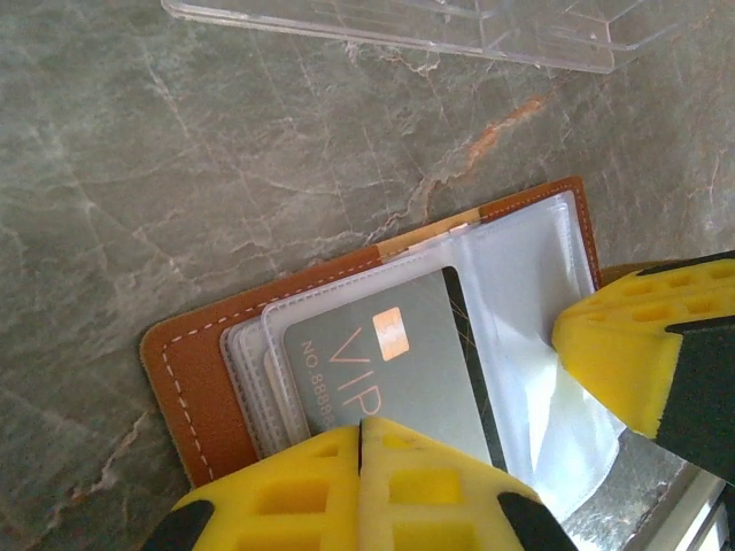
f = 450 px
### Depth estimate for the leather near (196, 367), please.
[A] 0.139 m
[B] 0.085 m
B

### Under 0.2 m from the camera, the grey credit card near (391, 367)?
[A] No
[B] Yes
B

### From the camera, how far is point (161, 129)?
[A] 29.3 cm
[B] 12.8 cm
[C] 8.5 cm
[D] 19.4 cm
C

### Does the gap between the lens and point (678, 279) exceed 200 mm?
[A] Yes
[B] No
B

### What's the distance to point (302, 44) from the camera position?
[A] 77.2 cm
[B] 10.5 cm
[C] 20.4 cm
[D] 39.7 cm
B

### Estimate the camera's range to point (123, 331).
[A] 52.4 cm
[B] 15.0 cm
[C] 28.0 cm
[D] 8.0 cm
D

